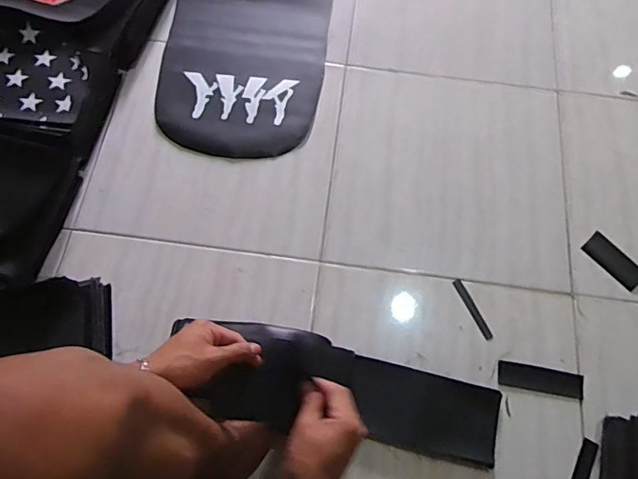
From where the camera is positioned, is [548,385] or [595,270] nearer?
[548,385]

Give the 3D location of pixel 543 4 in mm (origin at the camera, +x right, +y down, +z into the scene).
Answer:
(453, -476, 992)

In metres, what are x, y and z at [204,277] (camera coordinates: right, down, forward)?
(-0.177, 0.059, 0.759)

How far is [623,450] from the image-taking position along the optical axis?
2.111 feet

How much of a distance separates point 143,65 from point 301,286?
506 millimetres

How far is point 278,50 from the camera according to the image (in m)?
0.93

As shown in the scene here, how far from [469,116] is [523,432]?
0.54 m

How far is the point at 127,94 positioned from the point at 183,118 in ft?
0.38

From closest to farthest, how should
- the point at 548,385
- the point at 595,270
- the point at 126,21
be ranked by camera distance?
the point at 548,385 < the point at 595,270 < the point at 126,21

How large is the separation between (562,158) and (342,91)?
16.07 inches

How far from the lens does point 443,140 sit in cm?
88.0

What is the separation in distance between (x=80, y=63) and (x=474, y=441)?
0.87 meters

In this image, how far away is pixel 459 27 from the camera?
96.6cm

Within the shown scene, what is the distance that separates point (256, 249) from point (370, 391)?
0.28 m

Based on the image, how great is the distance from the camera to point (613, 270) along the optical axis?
2.579 ft

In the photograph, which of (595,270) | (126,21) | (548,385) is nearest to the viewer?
(548,385)

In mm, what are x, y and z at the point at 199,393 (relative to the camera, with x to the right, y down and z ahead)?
(-137, 177, 564)

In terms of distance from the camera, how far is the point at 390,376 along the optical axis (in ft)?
2.22

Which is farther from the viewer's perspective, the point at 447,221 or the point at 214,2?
the point at 214,2

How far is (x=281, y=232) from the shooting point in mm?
791

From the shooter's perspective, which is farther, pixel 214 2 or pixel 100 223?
pixel 214 2

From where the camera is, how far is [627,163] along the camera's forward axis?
2.847 feet

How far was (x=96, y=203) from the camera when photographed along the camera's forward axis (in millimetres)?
796
